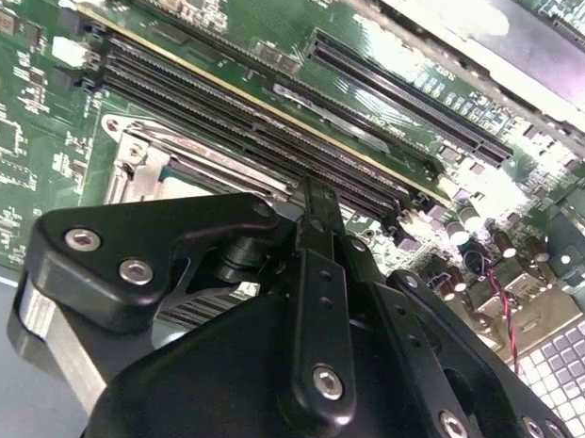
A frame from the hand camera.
Operator: Please report the distance between the lens and point (198, 230).
Robot: The camera is 9.0 cm from point (198, 230).
Operator: Has point (138, 198) got more than 9 cm of space between it and the camera? Answer yes or no.
Robot: yes
Operator: Does point (378, 126) lie beyond 6.7 cm of the camera? Answer yes or no.
Robot: yes
Operator: Tell me which of point (51, 95) and point (289, 414) sits nearer to the lens.
Robot: Point (289, 414) is nearer the lens.
Operator: Find the real distance, not the image one, between point (51, 95) and point (378, 126).
Robot: 13.7 cm
